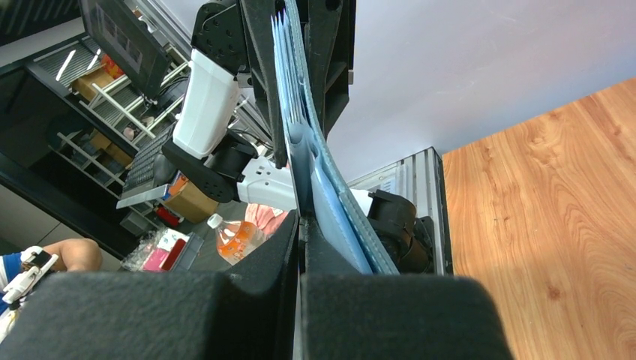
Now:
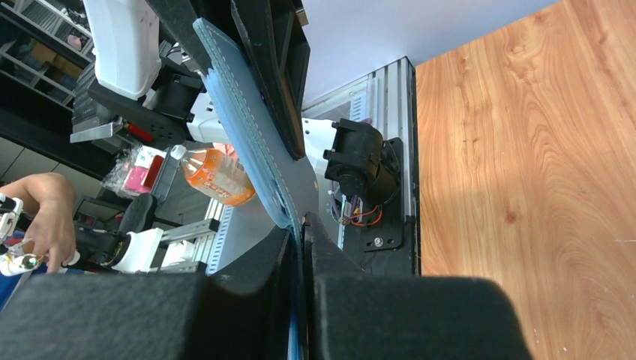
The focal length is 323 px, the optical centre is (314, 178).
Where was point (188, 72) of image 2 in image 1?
[244, 141]
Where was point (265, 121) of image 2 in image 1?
moved
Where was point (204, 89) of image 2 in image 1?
[256, 156]
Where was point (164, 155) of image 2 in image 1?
[187, 239]
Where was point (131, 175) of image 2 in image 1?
[151, 257]
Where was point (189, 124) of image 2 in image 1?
[239, 184]
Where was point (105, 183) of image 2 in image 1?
[125, 262]
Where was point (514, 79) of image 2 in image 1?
[538, 165]
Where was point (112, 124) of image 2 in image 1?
[166, 186]
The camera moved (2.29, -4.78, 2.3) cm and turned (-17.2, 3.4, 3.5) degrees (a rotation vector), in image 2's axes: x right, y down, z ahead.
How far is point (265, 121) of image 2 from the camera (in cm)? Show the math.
Same point in image 1: it moved, so can't triangulate
Estimated depth ≈ 13.3 cm
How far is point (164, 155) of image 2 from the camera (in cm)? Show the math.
Same point in image 1: (187, 239)
Lens distortion: small
Without the rotation = (187, 239) rotated by (17.2, -3.4, -3.5) degrees = (167, 150)
Shift in y = 150 − 155 = -5 px, too small to triangulate
Estimated depth ≈ 358.3 cm
